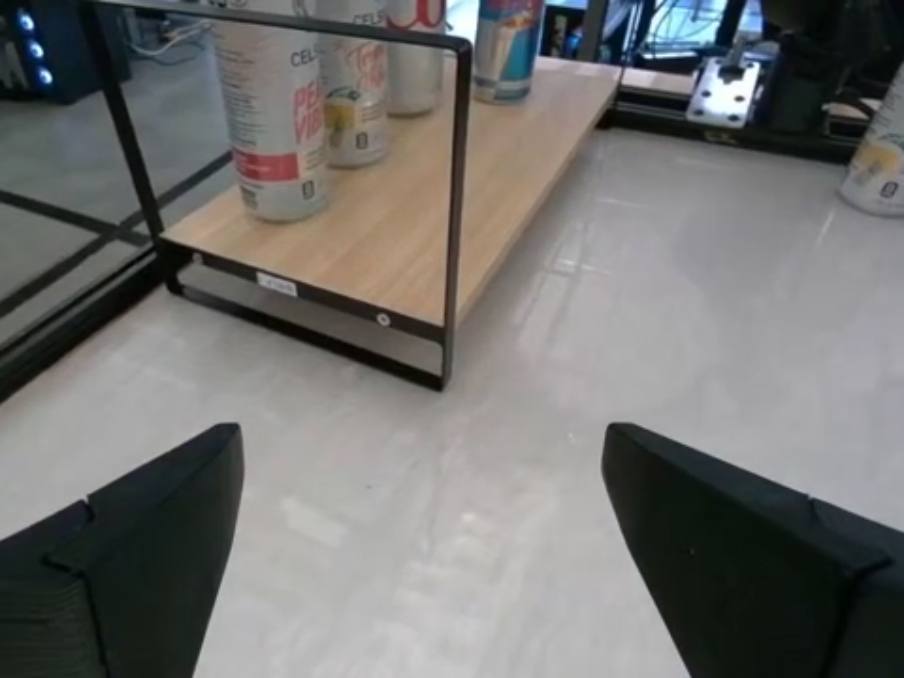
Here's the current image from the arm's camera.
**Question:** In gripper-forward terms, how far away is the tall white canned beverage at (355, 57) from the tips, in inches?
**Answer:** 13.1 inches

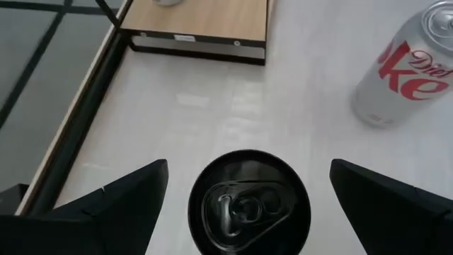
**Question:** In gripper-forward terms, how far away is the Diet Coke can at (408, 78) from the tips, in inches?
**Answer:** 3.8 inches

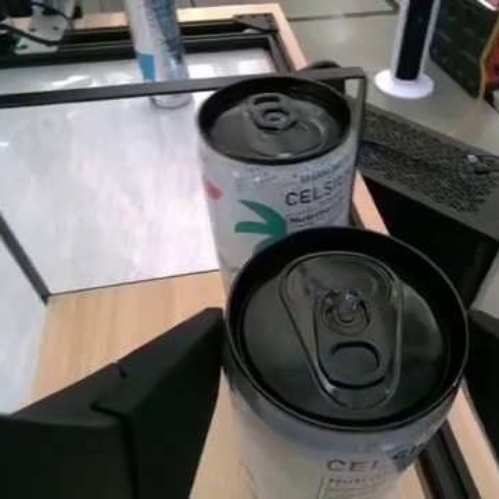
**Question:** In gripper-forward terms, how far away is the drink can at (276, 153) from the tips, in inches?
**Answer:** 2.1 inches

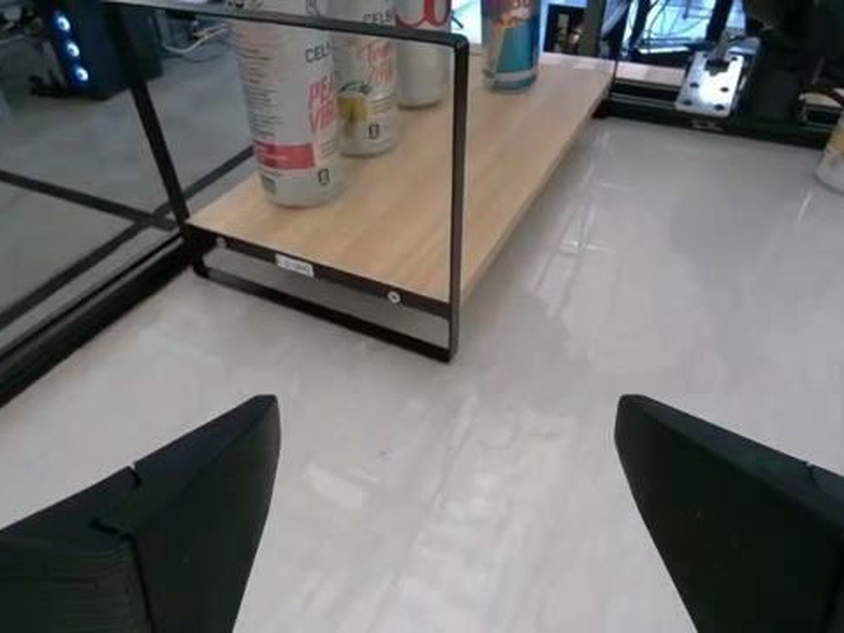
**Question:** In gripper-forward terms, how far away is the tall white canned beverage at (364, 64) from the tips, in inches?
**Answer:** 13.2 inches

